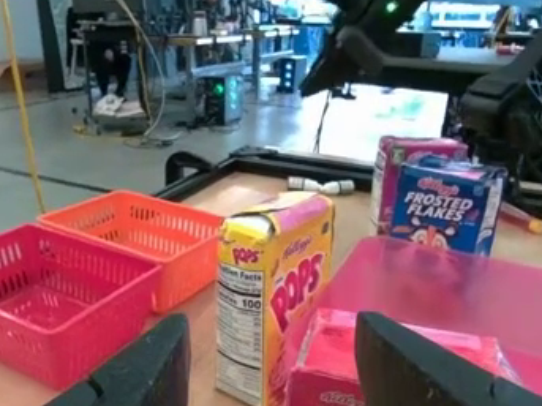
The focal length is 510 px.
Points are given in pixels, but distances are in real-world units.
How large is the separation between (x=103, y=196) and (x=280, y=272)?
272 millimetres

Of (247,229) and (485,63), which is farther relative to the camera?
(485,63)

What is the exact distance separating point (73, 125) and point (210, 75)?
4.250 ft

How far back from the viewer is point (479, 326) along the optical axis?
40.3 centimetres

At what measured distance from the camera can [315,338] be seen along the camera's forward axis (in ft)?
0.608

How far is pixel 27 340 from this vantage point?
294 millimetres

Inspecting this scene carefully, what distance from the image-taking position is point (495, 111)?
25.17 inches

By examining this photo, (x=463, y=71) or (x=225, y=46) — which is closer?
(x=463, y=71)

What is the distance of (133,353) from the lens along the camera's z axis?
0.264 feet

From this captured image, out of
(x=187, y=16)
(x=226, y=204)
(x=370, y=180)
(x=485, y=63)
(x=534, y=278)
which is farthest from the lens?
(x=187, y=16)

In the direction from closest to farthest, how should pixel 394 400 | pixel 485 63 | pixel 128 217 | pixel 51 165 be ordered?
pixel 394 400 < pixel 128 217 < pixel 485 63 < pixel 51 165

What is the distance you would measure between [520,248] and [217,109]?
4158mm

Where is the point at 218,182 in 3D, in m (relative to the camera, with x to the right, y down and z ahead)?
(-0.078, -0.029, 0.745)

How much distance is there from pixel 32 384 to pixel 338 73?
449 millimetres

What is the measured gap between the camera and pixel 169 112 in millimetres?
4533

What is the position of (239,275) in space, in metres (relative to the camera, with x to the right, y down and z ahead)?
(-0.018, 0.040, 0.281)

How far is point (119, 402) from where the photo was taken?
0.210 ft

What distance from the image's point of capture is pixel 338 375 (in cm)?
16.9

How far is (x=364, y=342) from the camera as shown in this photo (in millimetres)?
100

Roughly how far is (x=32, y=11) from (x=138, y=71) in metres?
1.569

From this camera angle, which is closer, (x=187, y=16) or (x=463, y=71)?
(x=463, y=71)

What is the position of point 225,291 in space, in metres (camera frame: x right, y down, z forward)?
(-0.027, 0.051, 0.290)

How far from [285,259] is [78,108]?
5.121 m
